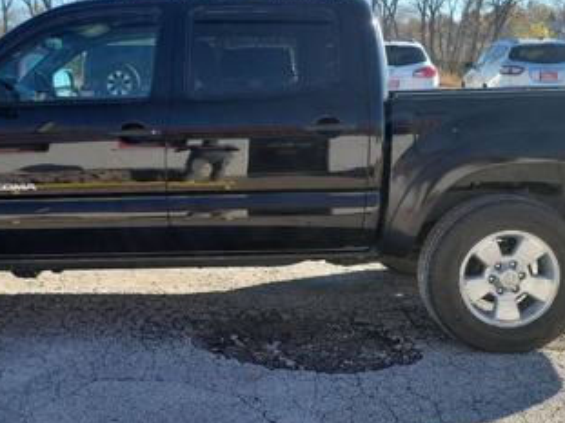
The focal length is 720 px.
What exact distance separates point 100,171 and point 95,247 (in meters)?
0.44

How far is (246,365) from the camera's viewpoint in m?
3.78

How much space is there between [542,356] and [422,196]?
1.07m

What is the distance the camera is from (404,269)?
206 inches

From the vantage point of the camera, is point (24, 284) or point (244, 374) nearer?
point (244, 374)

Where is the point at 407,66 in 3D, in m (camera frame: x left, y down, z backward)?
(-2.69, -3.16, -16.07)

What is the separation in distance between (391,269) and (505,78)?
498 inches

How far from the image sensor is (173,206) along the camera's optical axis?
3909 millimetres

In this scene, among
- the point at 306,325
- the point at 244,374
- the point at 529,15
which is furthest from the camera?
the point at 529,15

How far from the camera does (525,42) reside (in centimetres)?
1721

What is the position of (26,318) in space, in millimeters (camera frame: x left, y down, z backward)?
(1607, 673, -4414)

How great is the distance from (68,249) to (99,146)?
616 mm

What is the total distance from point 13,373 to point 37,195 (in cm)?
94

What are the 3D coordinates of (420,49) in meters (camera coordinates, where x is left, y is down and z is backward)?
(-3.06, -3.63, -16.64)

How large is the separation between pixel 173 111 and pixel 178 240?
0.71 metres

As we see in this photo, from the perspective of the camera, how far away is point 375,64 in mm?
4026

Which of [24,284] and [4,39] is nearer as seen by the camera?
[4,39]

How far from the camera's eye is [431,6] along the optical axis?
193 feet

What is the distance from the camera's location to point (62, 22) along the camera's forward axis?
3.89 meters

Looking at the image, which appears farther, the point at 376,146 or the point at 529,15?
the point at 529,15

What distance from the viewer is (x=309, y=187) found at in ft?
13.0

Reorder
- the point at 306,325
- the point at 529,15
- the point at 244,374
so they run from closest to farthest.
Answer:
the point at 244,374
the point at 306,325
the point at 529,15

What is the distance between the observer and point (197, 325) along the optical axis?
434cm
